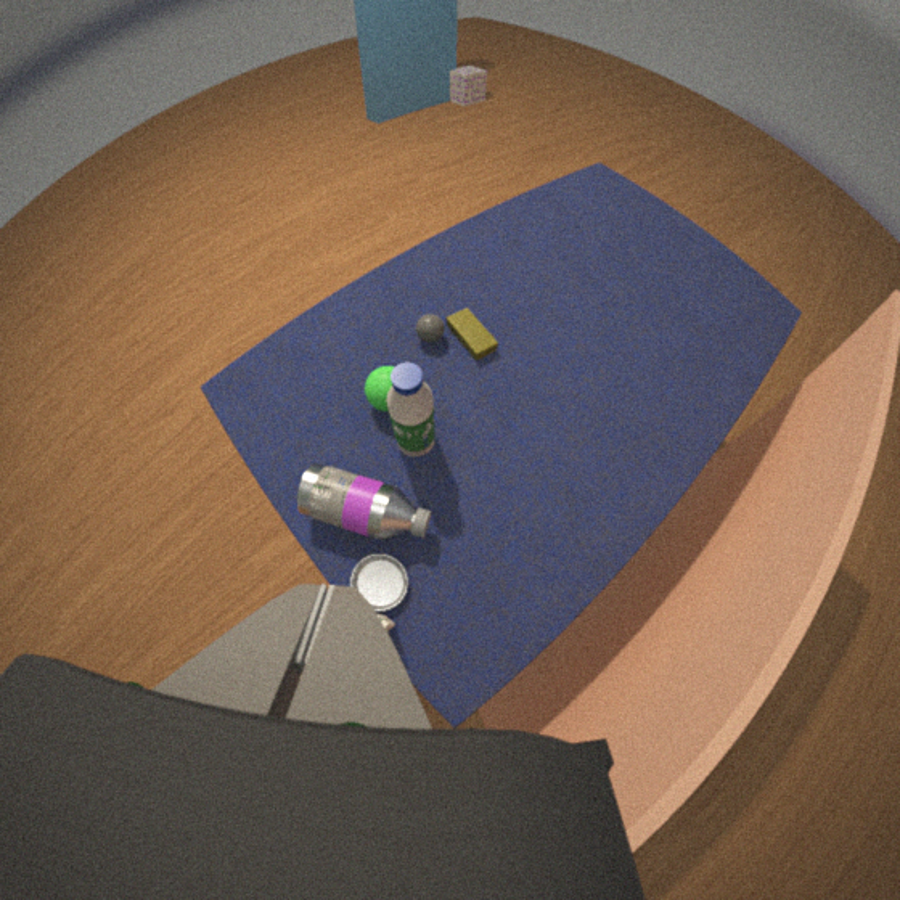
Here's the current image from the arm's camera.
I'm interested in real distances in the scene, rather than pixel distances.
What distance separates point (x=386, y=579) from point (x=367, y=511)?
8.6 cm
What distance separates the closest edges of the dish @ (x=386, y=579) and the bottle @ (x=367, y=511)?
1.6 cm
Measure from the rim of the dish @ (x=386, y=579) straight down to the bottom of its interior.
1.0 cm
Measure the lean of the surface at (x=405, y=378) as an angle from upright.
89°
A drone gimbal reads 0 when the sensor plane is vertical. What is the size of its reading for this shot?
67°
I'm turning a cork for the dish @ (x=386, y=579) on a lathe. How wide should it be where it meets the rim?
6.1 cm
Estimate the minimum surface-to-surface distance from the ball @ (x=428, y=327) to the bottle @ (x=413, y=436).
11.6 cm
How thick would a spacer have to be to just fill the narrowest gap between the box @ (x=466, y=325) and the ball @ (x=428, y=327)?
1.0 cm
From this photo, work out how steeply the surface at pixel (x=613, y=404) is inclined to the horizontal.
0°
